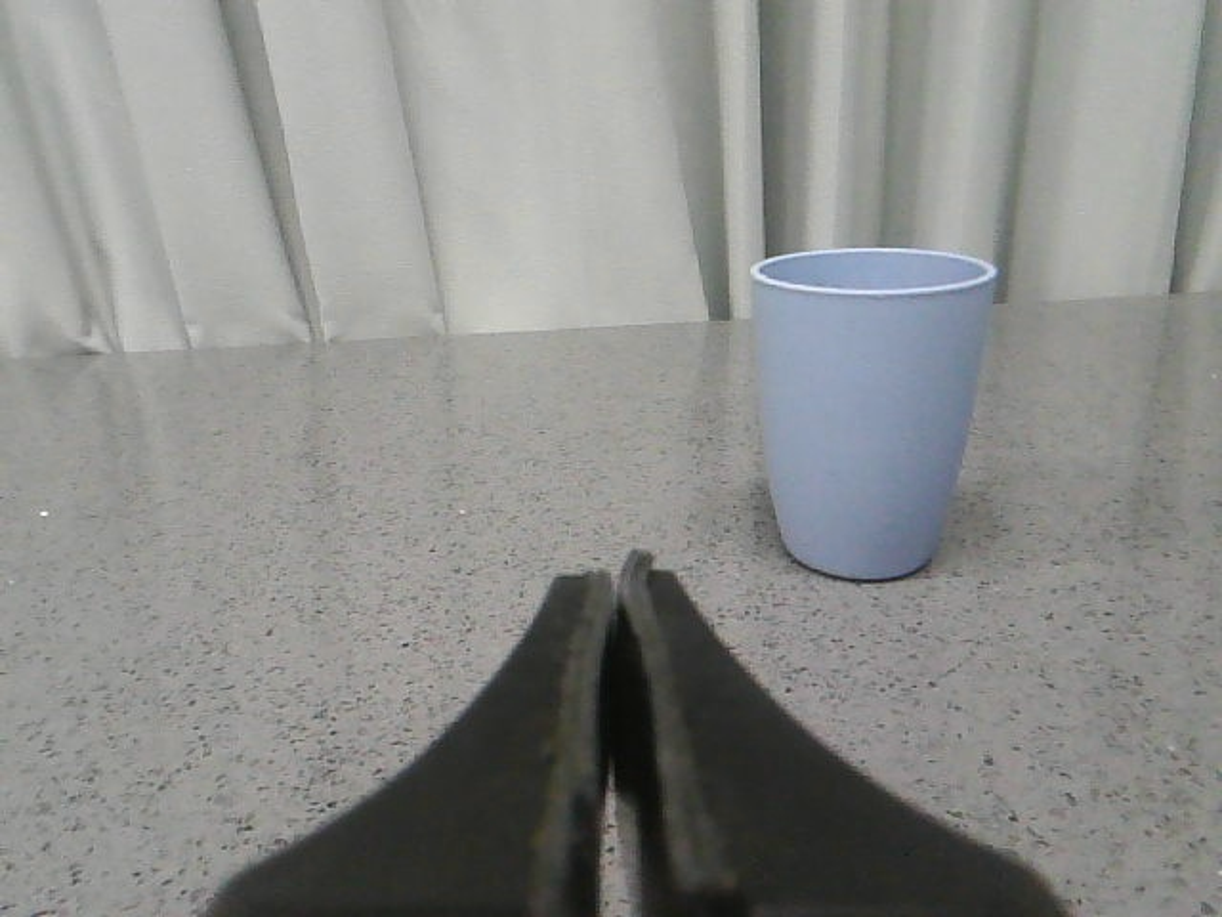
Input: How wide is the blue cup, for grasping purposes? Answer in a sentence.
Output: I'd put it at 6.8 cm.
Input: The blue cup: how long? Tell me briefly.
Output: About 12.1 cm, I think.
